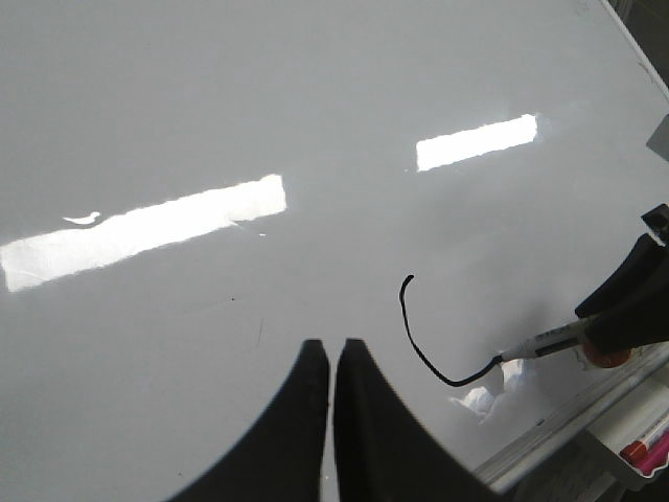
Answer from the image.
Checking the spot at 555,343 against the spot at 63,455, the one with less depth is the spot at 63,455.
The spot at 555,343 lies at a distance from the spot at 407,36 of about 0.29 meters.
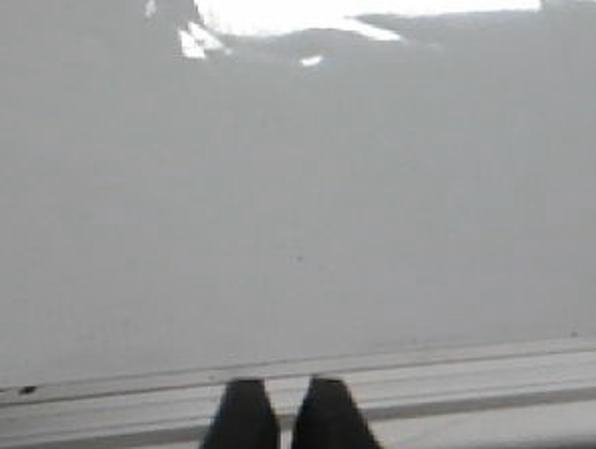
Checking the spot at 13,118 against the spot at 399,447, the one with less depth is the spot at 399,447.
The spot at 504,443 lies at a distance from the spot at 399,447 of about 0.02 meters.
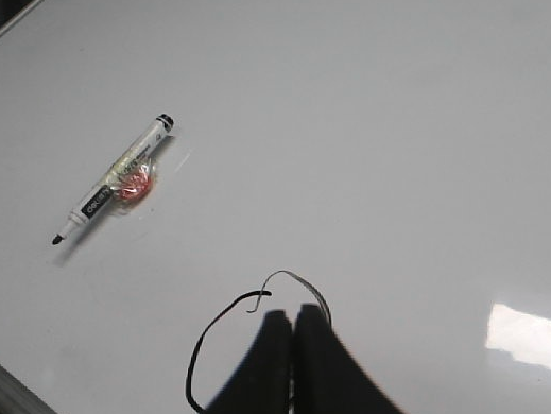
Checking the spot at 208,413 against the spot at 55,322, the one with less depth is the spot at 208,413.
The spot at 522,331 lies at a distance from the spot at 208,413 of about 0.25 meters.
